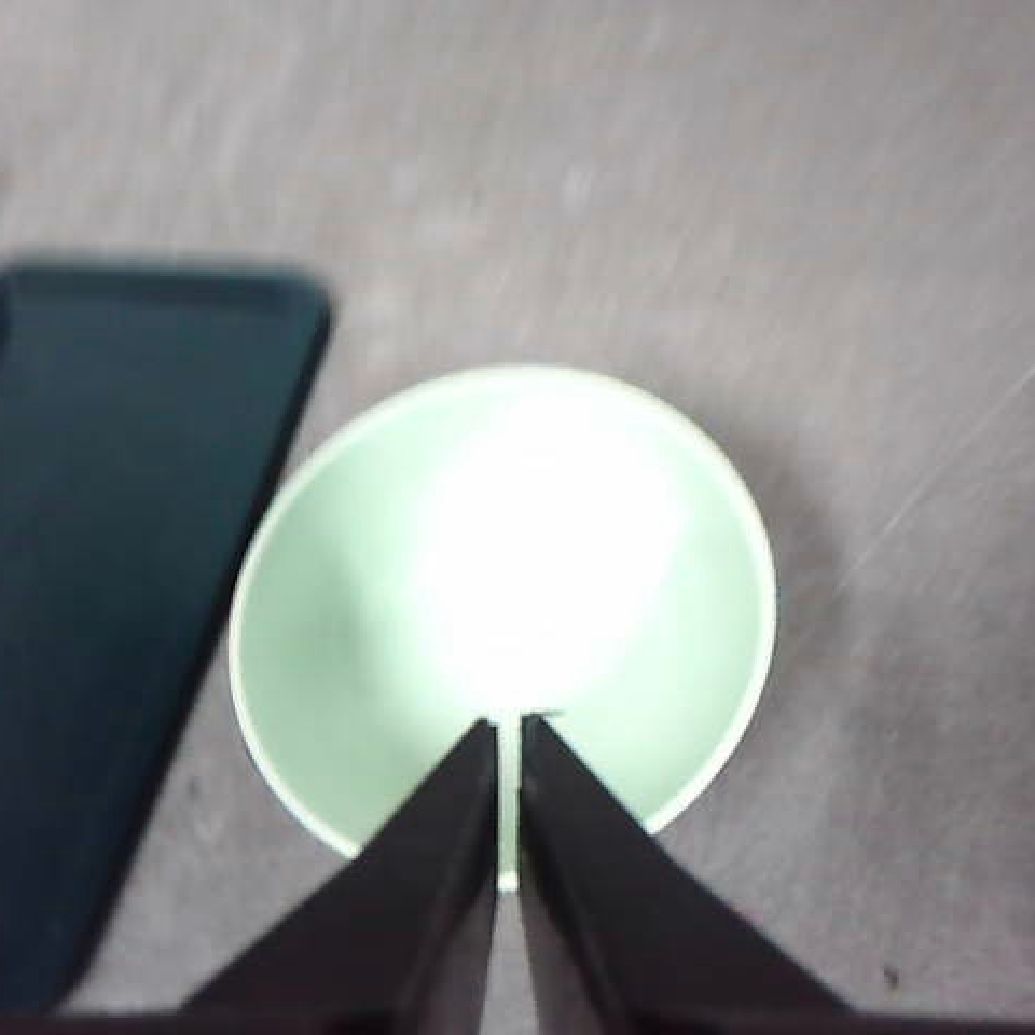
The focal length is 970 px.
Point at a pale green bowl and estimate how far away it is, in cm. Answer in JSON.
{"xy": [518, 540], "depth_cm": 30.8}
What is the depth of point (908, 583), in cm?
27.6
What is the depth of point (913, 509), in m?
0.286
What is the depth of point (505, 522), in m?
0.310
